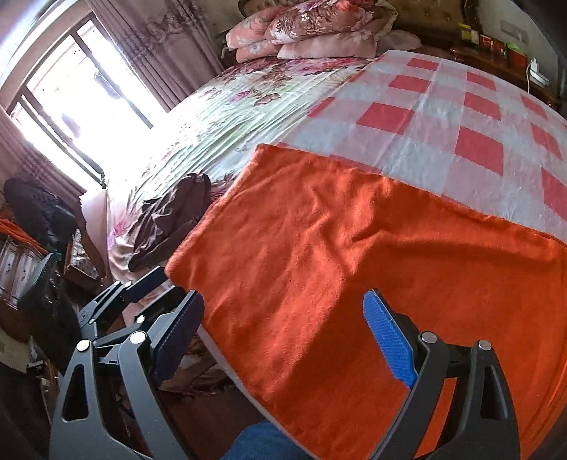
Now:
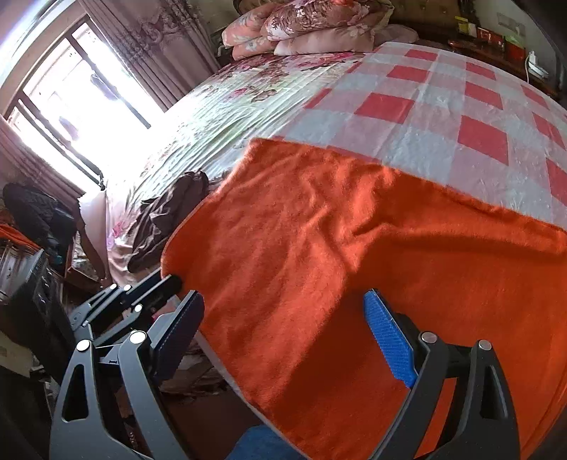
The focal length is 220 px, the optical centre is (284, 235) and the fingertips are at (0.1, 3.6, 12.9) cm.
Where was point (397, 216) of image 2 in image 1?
[393, 224]
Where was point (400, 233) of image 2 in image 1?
[396, 240]
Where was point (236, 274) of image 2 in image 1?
[241, 274]
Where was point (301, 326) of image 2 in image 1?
[303, 323]
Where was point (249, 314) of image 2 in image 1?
[253, 312]
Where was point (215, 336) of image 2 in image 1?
[220, 333]
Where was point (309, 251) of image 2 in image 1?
[311, 255]
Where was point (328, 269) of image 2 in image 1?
[328, 272]
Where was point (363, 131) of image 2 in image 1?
[364, 141]
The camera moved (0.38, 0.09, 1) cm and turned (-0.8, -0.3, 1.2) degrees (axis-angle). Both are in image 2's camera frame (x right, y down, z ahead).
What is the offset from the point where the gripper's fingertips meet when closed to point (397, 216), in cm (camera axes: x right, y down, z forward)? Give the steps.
Same point in image 1: (393, 224)
Lens distortion: too large to triangulate
Depth by eye: about 12.0 cm
Right of the camera: about 6.8 cm
Down from the camera: about -1.2 cm
From the fingertips = (right, down, depth) - fingertips = (6.8, -1.2, 12.0) - (0.1, 3.6, 12.9) = (6.7, -4.8, -0.9) cm
Would the fingertips close on that exact spot? no
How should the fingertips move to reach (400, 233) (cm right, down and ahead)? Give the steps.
Same point in image 1: (396, 240)
Lens distortion: too large to triangulate
Depth by eye: about 11.3 cm
Right of the camera: about 6.6 cm
Down from the camera: about -0.1 cm
From the fingertips = (right, down, depth) - fingertips = (6.6, -0.1, 11.3) - (0.1, 3.6, 12.9) = (6.5, -3.7, -1.6) cm
Would the fingertips close on that exact spot? no
